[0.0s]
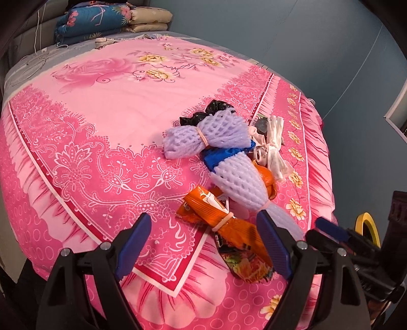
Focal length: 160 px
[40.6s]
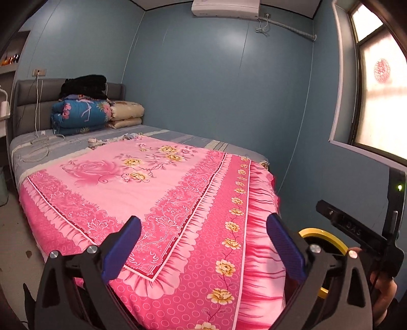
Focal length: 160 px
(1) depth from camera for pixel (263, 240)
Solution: Roughly 0.425 metres.
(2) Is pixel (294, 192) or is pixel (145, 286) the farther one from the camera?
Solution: Pixel (294, 192).
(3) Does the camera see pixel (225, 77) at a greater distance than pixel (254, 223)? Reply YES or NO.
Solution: YES.
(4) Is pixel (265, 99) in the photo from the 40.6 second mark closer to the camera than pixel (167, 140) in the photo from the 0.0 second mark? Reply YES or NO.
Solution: NO.
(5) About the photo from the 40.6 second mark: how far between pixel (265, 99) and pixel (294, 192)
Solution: Roughly 1.092 metres.
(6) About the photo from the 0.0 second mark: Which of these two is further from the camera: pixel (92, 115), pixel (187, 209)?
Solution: Pixel (92, 115).
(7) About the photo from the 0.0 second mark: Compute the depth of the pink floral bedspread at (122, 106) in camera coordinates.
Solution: Roughly 0.266 metres.
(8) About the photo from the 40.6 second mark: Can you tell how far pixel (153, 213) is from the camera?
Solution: Roughly 0.470 metres.
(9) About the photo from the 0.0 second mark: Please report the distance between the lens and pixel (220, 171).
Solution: Roughly 0.183 metres.
